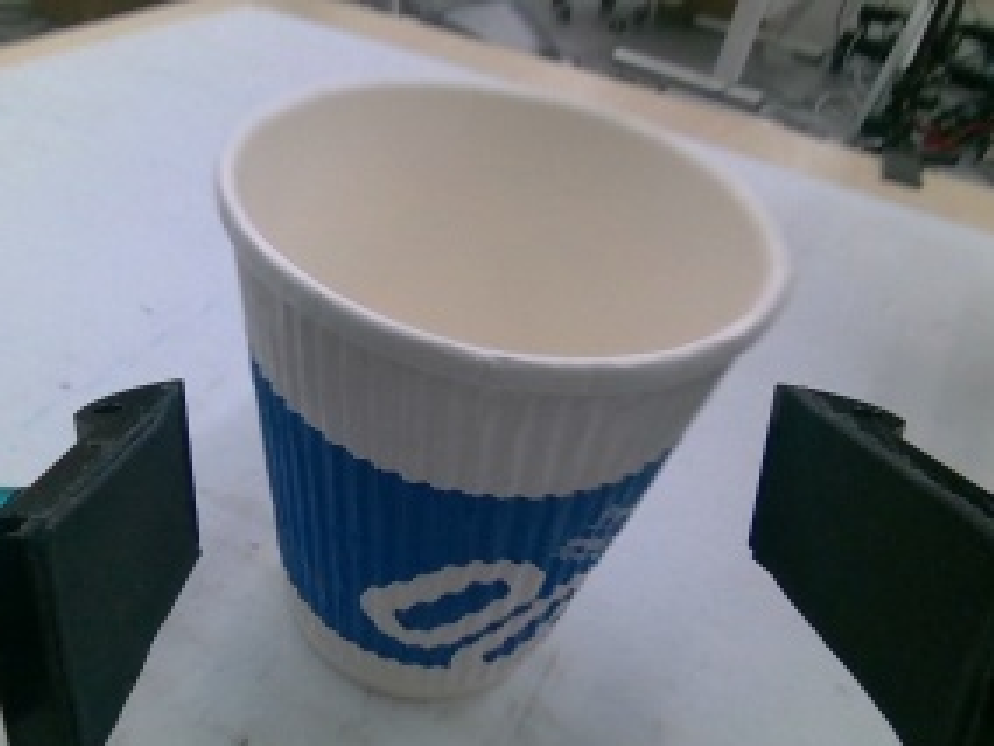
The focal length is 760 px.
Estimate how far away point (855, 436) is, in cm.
8.3
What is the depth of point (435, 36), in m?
0.49
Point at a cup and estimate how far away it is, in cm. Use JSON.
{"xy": [512, 271], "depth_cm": 14.2}
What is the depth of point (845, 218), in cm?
32.2
